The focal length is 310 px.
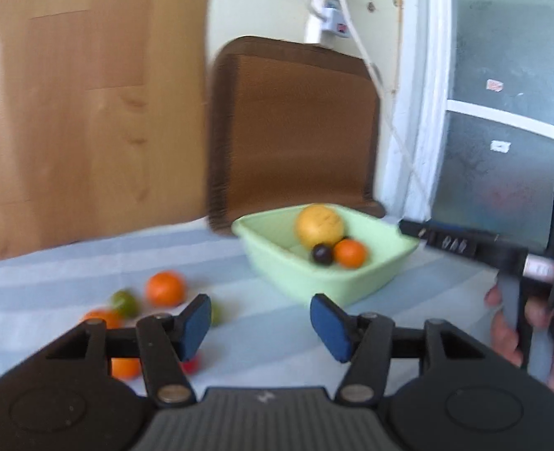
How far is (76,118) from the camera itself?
34.2cm

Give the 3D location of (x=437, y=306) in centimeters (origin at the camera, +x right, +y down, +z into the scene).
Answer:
(18.1, 9.1, 30.7)

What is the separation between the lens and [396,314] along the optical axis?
11.54 inches

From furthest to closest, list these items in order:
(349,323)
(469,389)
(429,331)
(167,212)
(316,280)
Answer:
(167,212) > (316,280) > (349,323) > (429,331) > (469,389)

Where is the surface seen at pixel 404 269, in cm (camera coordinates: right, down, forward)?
(17.2, 5.8, 38.8)

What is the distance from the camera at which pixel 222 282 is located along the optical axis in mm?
330

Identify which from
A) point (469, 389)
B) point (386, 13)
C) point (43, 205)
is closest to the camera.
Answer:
point (469, 389)

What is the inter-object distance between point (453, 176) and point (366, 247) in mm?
331

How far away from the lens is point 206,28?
386 millimetres

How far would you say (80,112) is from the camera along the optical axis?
13.45 inches

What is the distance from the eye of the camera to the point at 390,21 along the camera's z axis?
555 mm

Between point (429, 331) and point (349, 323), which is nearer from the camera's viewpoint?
point (429, 331)

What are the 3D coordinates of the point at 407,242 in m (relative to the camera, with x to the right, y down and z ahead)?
(0.156, 0.020, 0.345)

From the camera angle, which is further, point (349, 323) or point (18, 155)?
point (18, 155)

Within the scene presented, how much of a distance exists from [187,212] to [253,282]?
208 mm

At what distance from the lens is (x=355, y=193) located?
25.87 inches

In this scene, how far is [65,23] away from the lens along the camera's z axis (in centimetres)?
27.6

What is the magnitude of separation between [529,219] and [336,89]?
437 millimetres

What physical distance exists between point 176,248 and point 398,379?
0.317 meters

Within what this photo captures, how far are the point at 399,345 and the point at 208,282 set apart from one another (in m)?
0.267

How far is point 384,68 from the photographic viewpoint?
595 mm

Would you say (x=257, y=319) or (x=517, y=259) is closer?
(x=517, y=259)

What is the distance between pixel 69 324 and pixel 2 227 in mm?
249
